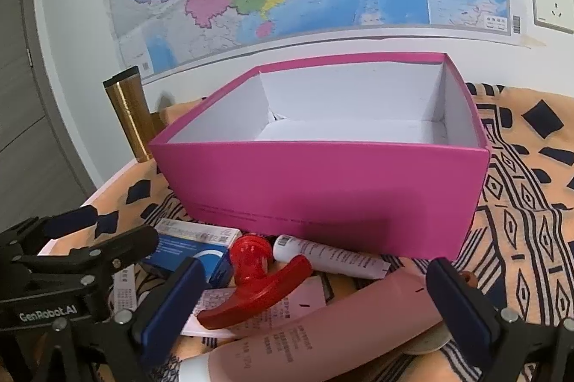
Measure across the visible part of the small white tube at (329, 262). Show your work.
Real size ≈ 2.0 cm
Opposite edges: (327, 272), (333, 247)
Apparent size = sqrt((333 - 327)^2 + (272 - 247)^2) = 26 px
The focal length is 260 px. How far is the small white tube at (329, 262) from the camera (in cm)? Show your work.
Depth = focal length * real size / apparent size = 260 * 2.0 / 26 = 20.0 cm
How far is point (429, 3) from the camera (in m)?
0.285
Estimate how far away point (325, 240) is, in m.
0.216
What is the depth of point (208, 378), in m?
0.110
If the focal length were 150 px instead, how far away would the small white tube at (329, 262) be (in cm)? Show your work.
Depth = focal length * real size / apparent size = 150 * 2.0 / 26 = 11.5 cm
